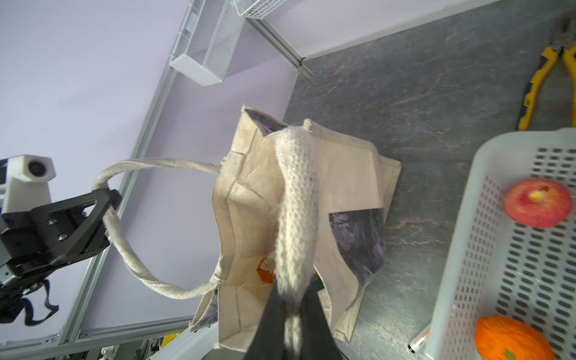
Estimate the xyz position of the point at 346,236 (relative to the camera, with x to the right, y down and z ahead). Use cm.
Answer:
(7.6, 8.2, 28.0)

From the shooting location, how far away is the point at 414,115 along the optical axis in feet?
1.43

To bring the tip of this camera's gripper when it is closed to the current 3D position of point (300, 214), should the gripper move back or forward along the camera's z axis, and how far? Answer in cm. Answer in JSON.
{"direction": "back", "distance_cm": 1.8}

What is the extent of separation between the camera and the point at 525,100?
1.016 feet

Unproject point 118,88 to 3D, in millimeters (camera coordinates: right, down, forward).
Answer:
(-444, -203, 516)

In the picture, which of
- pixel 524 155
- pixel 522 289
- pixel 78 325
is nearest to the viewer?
pixel 524 155

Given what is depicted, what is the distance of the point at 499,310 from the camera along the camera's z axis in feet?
0.91

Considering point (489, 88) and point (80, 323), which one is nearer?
point (489, 88)

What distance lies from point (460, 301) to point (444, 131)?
0.904 feet

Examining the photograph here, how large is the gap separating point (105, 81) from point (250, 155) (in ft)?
1.58

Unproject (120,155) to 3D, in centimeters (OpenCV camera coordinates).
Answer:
(-45.7, -4.4, 53.9)

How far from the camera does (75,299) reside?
20.58 inches

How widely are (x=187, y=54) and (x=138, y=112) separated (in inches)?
8.73

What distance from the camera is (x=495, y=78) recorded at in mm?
355

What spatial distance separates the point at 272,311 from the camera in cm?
7.1

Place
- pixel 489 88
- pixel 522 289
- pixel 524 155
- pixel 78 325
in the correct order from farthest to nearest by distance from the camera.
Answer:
pixel 78 325, pixel 489 88, pixel 522 289, pixel 524 155

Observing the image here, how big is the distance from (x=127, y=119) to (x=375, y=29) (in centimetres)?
71.9

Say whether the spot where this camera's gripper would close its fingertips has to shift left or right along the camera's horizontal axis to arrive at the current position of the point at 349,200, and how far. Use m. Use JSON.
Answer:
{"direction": "right", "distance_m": 0.087}

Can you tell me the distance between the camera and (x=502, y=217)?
0.953ft

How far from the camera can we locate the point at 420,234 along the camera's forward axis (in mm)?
369

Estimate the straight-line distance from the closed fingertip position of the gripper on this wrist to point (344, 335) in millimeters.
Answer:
416

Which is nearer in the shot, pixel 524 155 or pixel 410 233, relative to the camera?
pixel 524 155

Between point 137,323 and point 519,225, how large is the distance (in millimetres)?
967

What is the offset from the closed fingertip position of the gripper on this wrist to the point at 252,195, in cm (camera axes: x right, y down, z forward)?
(-6.3, -1.6, 23.9)

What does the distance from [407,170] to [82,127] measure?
2.471ft

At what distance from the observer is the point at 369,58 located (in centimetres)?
56.7

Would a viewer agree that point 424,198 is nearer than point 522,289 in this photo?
No
